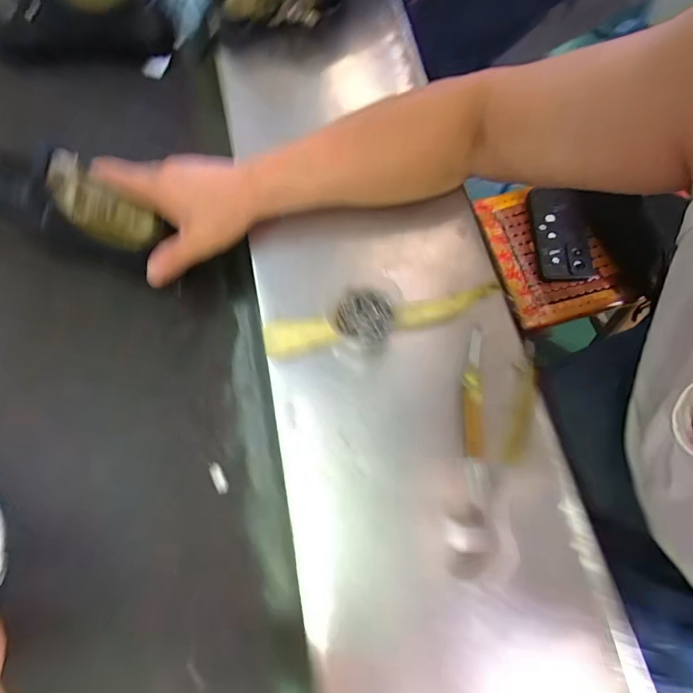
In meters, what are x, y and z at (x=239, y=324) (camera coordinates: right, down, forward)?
(-0.114, -0.024, 0.422)

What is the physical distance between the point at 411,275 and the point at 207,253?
193 mm

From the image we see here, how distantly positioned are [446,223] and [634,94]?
0.533 feet

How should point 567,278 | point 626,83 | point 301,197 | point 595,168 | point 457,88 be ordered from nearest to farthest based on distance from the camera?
point 626,83 < point 595,168 < point 457,88 < point 301,197 < point 567,278

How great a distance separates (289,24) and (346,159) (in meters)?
0.230

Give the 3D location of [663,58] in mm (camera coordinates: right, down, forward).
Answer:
(204, -186, 255)

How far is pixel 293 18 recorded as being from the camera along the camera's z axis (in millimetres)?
458

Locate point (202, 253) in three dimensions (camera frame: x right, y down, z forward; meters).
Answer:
(-0.134, -0.087, 0.370)

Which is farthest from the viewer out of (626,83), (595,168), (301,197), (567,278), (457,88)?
(567,278)

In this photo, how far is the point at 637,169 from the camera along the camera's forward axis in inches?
11.59

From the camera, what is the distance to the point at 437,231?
39.1 cm

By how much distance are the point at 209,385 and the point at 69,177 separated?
8.35 inches

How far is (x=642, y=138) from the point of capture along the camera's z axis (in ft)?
0.924

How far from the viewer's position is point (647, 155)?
11.31 inches

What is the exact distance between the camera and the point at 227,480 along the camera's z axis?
0.369 metres

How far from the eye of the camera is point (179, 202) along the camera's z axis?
0.360 meters

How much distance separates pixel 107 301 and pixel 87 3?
351 mm

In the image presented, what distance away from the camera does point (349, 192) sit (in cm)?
38.5

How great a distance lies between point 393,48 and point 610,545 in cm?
64.1

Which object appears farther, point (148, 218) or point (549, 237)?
point (549, 237)

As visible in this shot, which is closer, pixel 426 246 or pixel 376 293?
pixel 376 293

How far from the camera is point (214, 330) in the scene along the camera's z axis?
0.414 m

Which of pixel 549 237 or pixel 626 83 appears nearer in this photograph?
pixel 626 83
